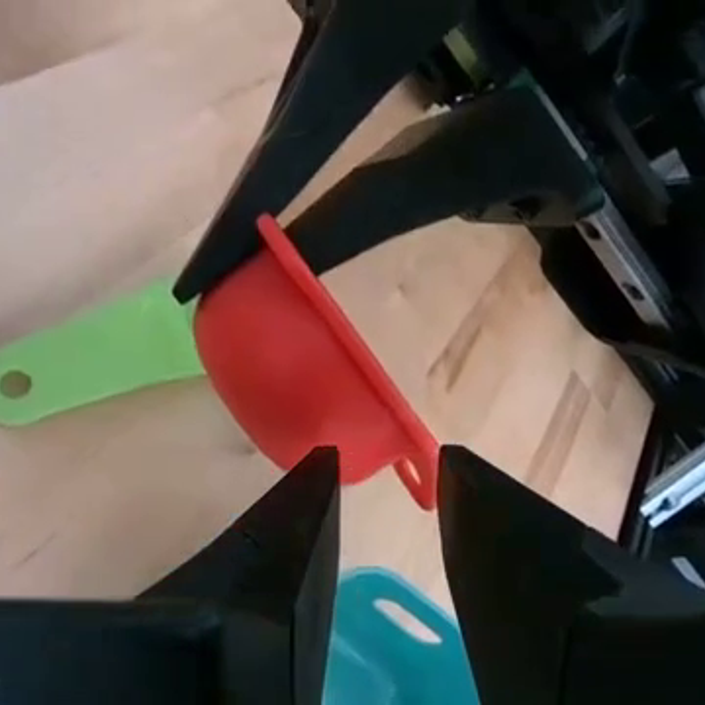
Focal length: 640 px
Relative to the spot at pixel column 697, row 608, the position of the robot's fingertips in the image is higher.
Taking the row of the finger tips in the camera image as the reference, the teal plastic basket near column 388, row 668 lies below it.
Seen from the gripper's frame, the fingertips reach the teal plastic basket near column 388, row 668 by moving 0.6 inches right, 6.5 inches down and 4.6 inches forward.
